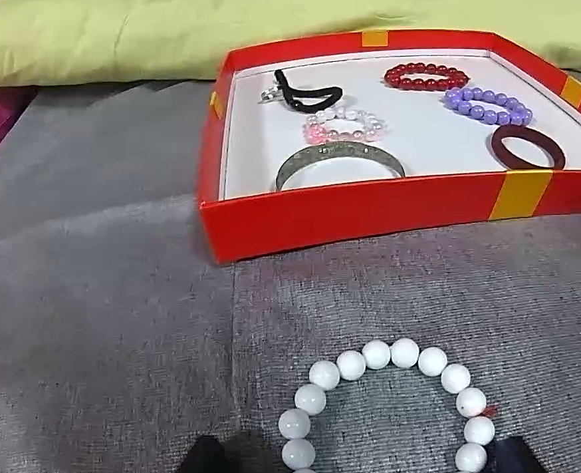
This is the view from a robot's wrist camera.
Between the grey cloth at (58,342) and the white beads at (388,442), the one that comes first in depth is the white beads.
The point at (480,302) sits 5 inches from the camera.
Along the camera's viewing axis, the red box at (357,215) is 6 inches out.
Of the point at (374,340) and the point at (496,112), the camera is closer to the point at (374,340).
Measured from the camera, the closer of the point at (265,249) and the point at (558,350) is the point at (558,350).
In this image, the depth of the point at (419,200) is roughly 6 inches.
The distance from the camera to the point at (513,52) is 13 inches.
